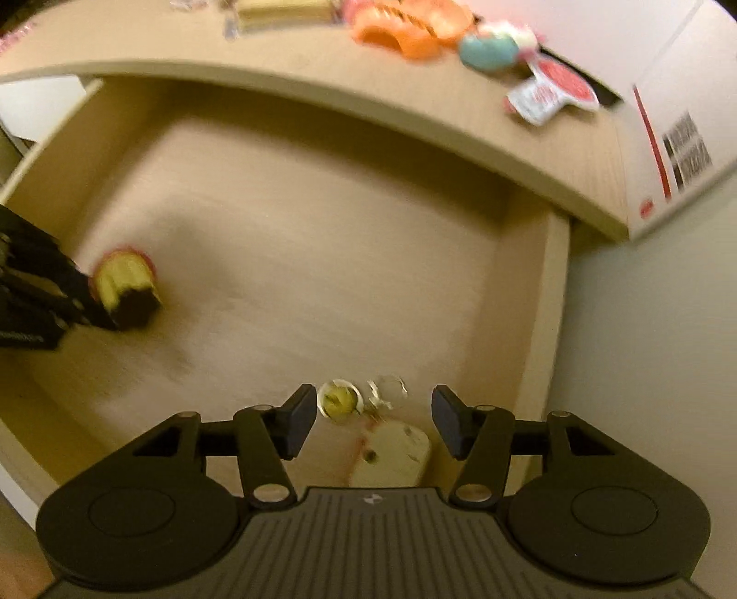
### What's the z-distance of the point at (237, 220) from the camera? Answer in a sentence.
Measured from the camera, the point at (237, 220) is 10.6 inches away.

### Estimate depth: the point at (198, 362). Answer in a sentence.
In this image, the depth of the point at (198, 362) is roughly 9.3 inches.

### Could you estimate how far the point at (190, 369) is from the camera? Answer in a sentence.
The distance between the camera and the point at (190, 369) comes out to 9.2 inches.

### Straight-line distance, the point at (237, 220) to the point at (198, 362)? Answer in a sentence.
In the real scene, the point at (237, 220) and the point at (198, 362) are separated by 4.8 inches, point to point.

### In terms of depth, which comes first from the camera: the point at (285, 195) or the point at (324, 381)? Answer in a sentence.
Looking at the point at (285, 195) and the point at (324, 381), the camera sits closer to the point at (324, 381).

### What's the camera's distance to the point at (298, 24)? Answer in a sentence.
The photo places the point at (298, 24) at a depth of 7.8 inches.

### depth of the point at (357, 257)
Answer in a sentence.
In this image, the depth of the point at (357, 257) is roughly 10.6 inches.

